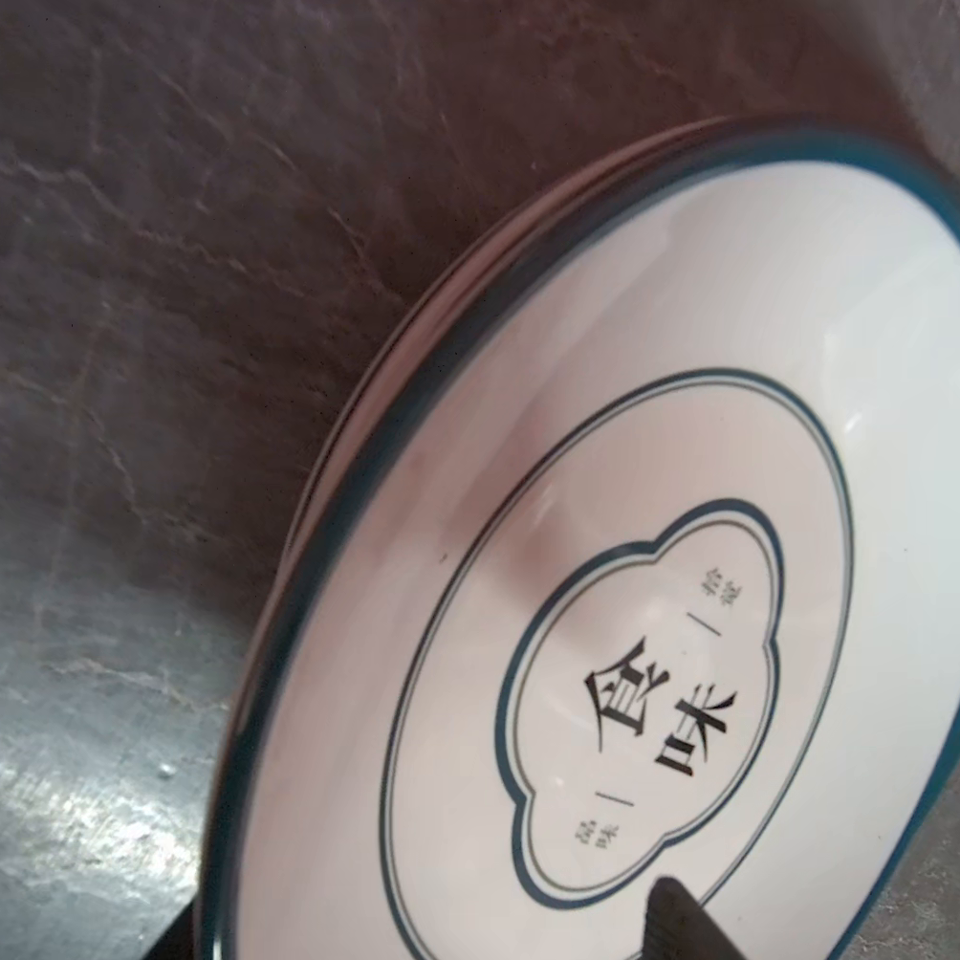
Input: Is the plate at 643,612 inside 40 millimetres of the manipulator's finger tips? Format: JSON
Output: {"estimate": false}
